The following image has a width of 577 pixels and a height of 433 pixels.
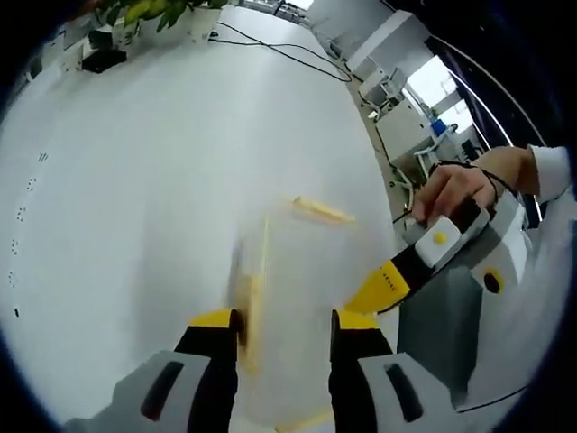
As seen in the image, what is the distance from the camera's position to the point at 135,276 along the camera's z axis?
12.6 cm

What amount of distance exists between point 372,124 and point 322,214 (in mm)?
2951

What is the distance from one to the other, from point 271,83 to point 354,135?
0.694 feet

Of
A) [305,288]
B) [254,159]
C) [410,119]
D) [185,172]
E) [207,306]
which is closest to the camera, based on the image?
[207,306]

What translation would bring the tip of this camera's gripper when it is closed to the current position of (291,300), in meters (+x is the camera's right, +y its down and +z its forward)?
(0.010, 0.031, 0.066)

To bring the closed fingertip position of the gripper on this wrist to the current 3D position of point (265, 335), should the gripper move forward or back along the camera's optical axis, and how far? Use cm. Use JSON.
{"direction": "forward", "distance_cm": 4.1}

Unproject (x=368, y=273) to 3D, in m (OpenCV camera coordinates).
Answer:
(0.125, 0.074, 0.258)

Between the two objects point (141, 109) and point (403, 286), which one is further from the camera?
point (141, 109)

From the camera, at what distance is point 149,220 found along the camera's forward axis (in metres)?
0.147

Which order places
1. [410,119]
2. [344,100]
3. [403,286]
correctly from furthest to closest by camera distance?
[410,119], [344,100], [403,286]

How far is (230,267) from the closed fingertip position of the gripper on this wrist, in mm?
69

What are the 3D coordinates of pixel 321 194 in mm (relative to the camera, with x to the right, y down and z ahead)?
(51, -41, 259)

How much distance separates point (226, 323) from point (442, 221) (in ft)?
0.451

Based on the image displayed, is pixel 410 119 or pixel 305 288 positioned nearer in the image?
pixel 305 288

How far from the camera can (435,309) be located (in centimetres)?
23.6

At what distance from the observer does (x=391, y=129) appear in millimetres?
2099

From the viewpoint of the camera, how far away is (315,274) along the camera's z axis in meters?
0.215

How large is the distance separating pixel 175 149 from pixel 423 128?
2.493 metres

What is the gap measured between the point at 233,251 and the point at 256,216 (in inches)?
1.78

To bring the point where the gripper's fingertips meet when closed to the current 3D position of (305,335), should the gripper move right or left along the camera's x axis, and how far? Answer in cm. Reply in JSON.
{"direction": "right", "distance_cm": 2.5}

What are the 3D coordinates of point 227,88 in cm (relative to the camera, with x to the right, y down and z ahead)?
(-9.4, -22.4, 24.8)

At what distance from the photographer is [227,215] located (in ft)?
0.615

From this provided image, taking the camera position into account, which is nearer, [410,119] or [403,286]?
[403,286]

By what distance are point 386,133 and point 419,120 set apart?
0.599m

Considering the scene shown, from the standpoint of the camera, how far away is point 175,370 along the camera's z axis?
4.1 centimetres

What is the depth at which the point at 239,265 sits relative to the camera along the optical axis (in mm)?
177

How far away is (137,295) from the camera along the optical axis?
121 mm
